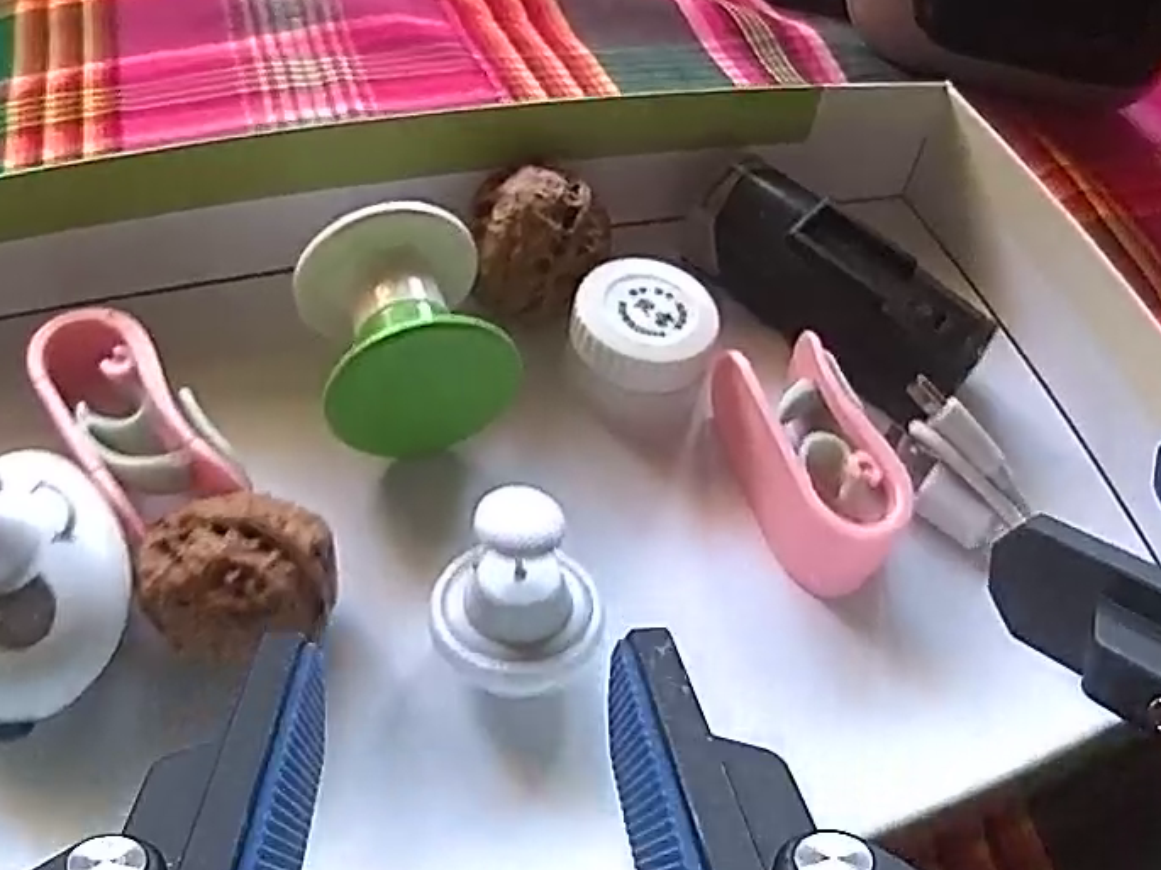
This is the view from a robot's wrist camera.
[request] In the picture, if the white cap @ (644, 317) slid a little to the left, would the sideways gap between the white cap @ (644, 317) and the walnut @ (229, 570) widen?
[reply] No
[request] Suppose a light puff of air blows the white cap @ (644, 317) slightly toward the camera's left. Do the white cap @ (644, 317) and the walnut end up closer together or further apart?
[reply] Closer together
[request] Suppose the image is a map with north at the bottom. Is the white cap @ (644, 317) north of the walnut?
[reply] No
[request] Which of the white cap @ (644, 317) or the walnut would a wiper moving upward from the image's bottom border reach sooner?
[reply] The walnut
